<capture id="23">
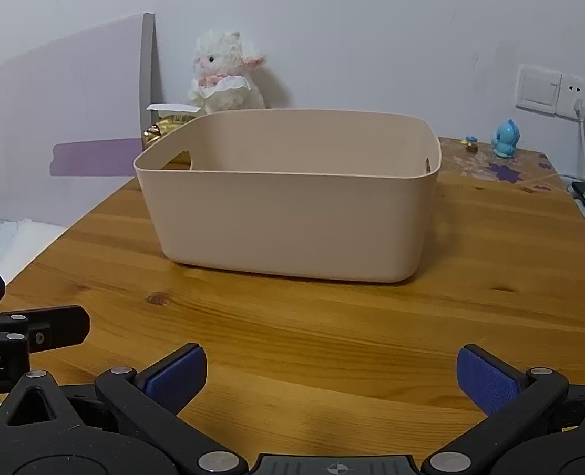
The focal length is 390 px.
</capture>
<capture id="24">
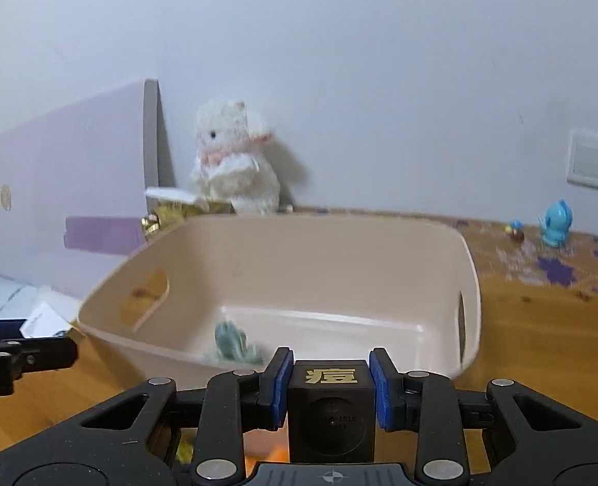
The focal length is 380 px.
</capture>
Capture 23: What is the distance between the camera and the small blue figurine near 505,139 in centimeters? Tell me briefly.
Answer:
That's 62.6 centimetres.
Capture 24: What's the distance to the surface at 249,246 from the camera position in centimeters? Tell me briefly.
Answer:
40.7 centimetres or so.
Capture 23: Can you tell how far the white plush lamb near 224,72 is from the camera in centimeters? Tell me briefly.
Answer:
That's 69.6 centimetres.
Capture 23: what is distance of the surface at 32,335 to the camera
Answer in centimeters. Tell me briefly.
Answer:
I'd say 13.6 centimetres.
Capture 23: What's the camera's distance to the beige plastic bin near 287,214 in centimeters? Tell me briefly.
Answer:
33.2 centimetres or so.
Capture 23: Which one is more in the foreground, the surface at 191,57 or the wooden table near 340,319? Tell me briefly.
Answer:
The wooden table near 340,319 sits closer.
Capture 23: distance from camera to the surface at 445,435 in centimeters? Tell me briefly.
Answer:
I'd say 23.4 centimetres.
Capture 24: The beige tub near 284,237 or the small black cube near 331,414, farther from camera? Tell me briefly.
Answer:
That would be the beige tub.
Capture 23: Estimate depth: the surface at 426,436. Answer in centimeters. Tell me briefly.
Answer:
I'd say 23.6 centimetres.
